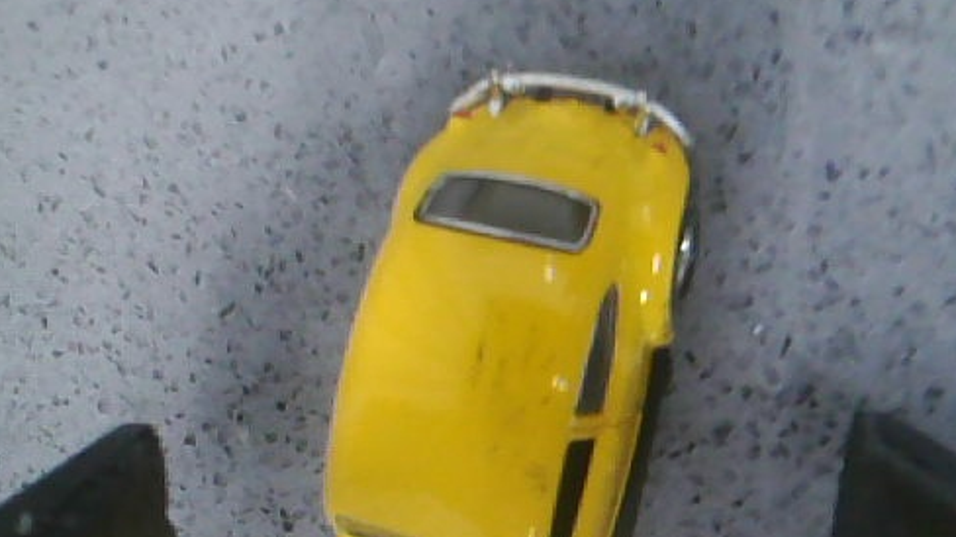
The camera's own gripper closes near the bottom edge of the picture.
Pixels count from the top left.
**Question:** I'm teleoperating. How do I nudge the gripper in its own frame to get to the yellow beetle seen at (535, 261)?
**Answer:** right by 0.2 in, up by 1.0 in, forward by 1.0 in

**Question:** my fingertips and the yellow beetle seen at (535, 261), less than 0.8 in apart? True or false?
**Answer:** false

